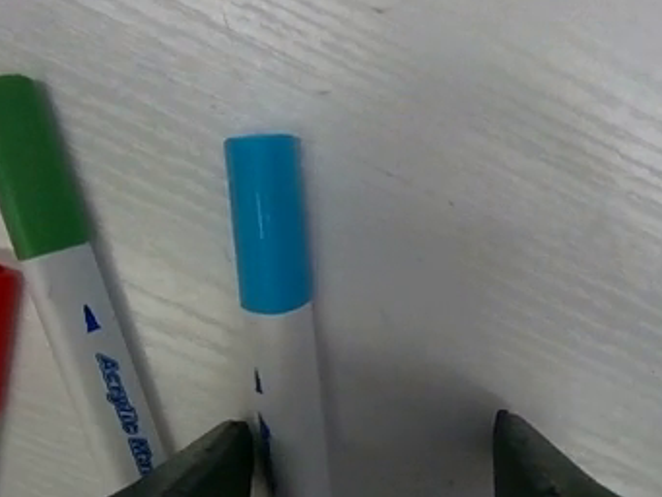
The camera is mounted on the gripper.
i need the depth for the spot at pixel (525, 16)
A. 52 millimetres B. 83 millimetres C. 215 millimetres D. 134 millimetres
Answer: D
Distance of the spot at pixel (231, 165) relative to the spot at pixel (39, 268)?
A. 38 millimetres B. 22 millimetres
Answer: A
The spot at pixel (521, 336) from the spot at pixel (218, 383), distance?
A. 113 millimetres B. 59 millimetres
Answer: B
